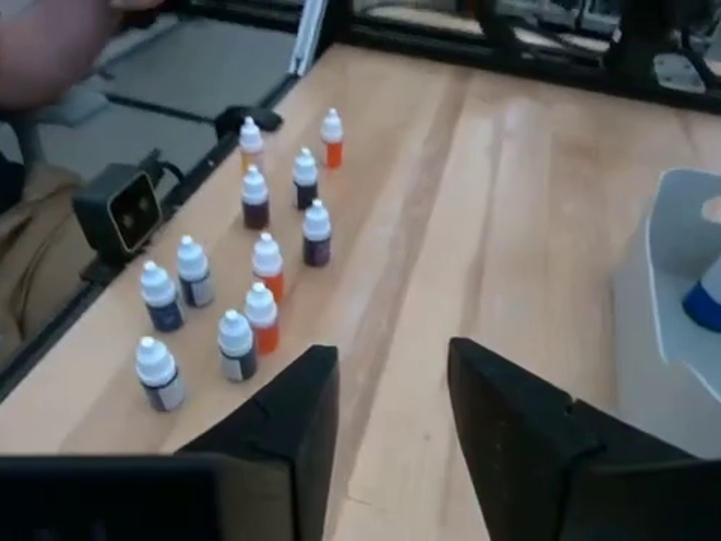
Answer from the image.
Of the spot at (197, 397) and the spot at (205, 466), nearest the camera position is the spot at (205, 466).
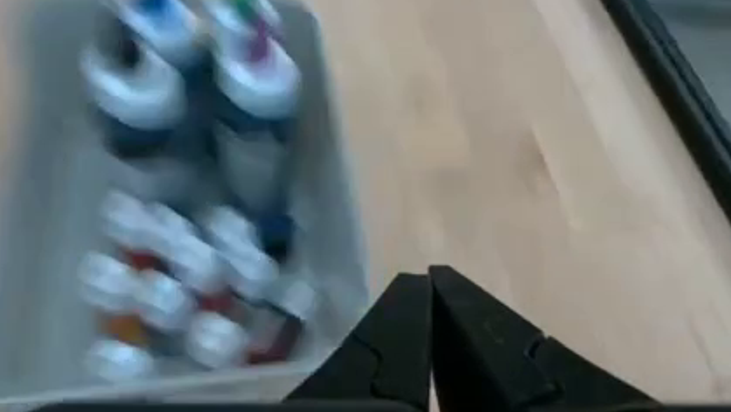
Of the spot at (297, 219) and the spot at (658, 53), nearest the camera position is the spot at (297, 219).
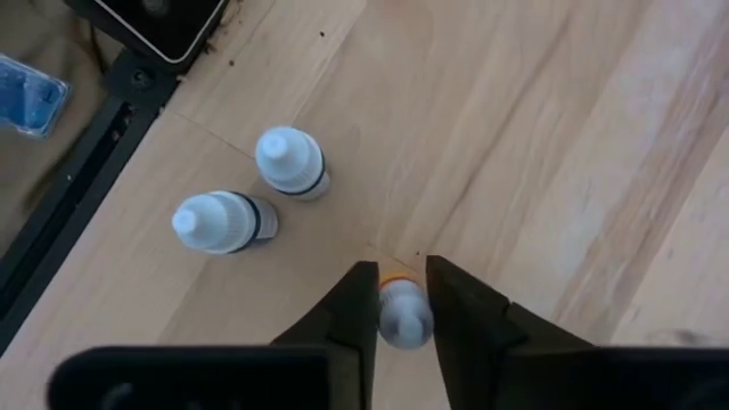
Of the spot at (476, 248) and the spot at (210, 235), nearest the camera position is the spot at (210, 235).
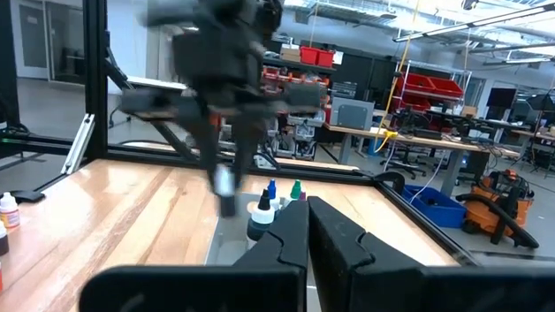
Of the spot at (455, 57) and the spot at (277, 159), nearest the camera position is the spot at (277, 159).
